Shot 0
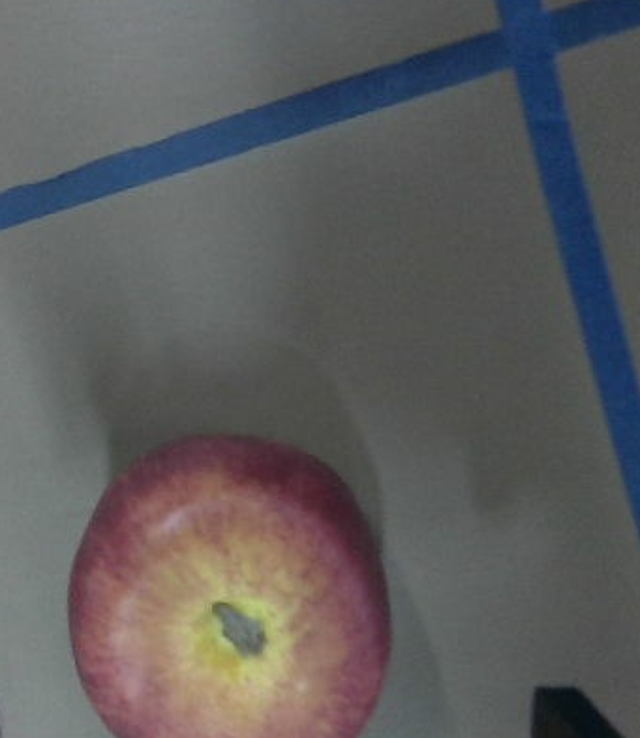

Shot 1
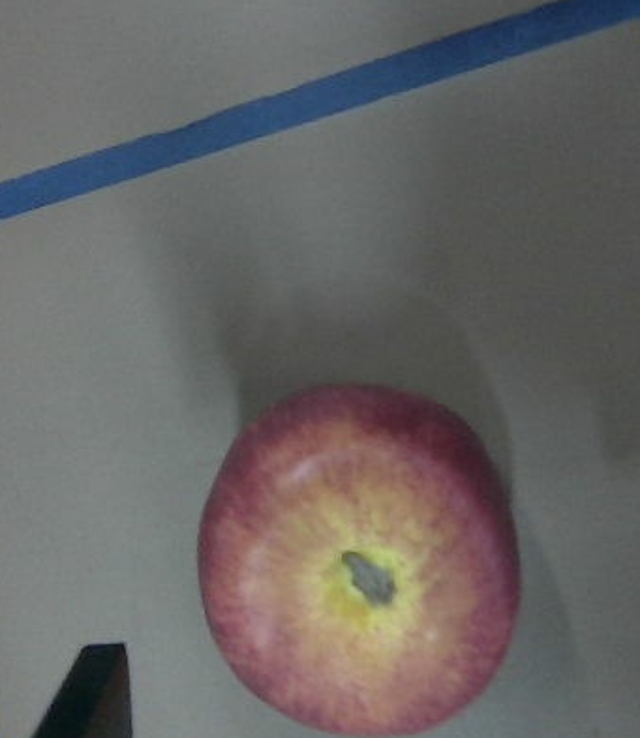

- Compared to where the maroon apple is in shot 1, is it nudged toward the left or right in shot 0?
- left
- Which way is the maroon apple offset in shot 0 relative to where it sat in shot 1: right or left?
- left
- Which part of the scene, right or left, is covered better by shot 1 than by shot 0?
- left
